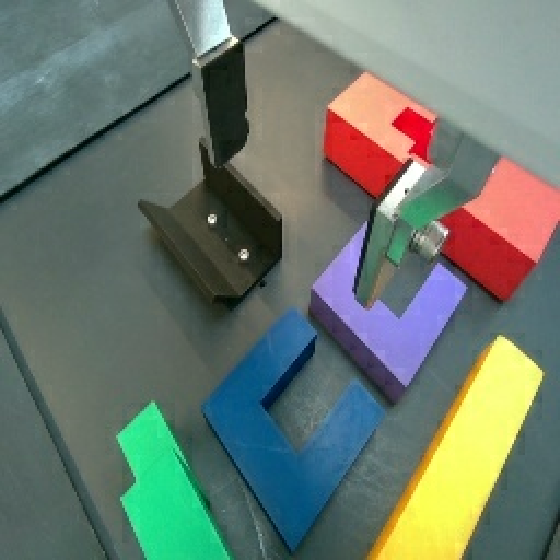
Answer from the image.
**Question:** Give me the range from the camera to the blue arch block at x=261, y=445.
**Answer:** Approx. 0.245m.

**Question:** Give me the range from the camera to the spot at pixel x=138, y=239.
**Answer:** Approx. 0.364m.

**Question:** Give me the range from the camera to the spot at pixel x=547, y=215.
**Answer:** Approx. 0.306m.

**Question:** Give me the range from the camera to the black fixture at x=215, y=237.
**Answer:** Approx. 0.357m.

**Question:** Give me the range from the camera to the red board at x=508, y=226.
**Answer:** Approx. 0.301m.

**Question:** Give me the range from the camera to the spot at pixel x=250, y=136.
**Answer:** Approx. 0.435m.

